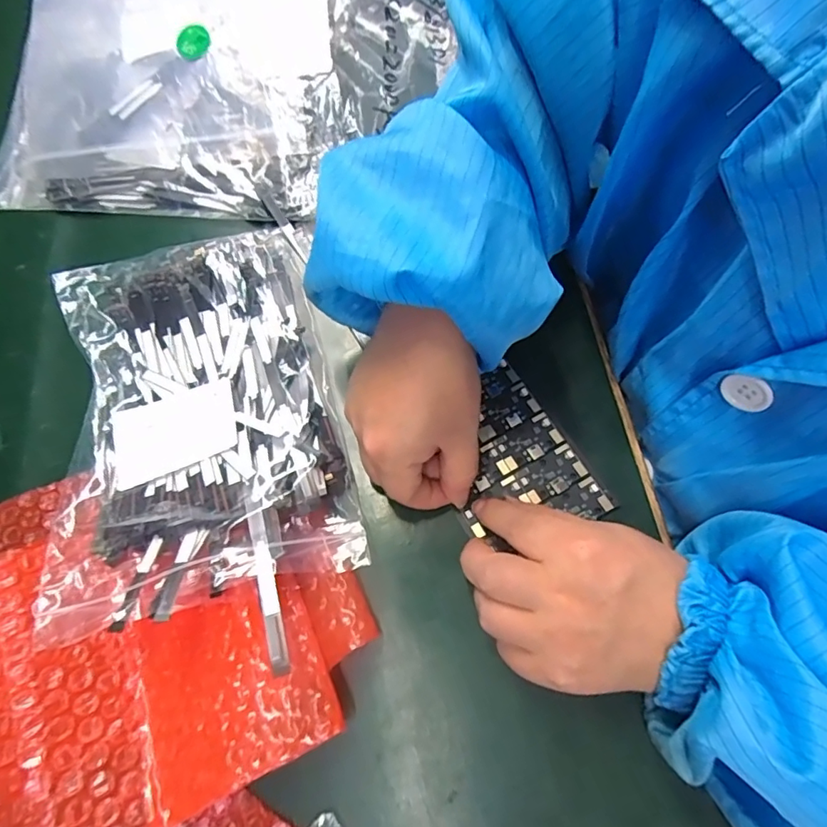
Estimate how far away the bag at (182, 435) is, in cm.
28.8
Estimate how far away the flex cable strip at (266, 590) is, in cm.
22.9
